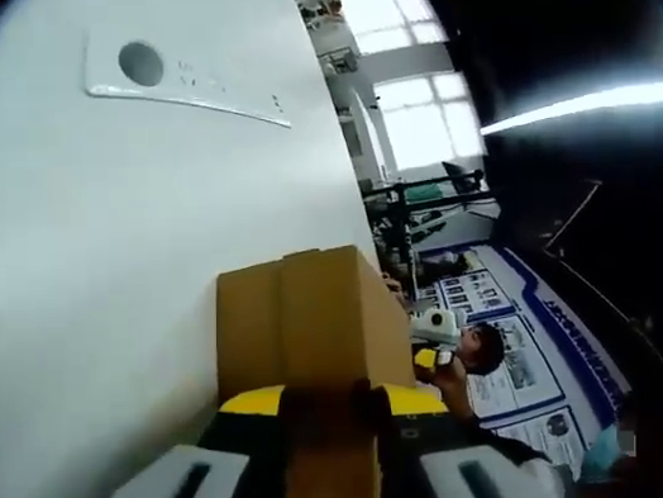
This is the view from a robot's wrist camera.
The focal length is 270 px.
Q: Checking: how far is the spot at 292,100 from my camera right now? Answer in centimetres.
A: 36.0 centimetres
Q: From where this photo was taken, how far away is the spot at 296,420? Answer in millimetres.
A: 107 millimetres
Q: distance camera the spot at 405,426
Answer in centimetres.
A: 7.4 centimetres
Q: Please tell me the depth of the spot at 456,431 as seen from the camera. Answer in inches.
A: 2.6 inches
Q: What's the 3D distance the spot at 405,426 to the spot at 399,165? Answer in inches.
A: 206.8 inches
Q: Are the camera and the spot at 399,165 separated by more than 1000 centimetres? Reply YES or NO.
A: NO
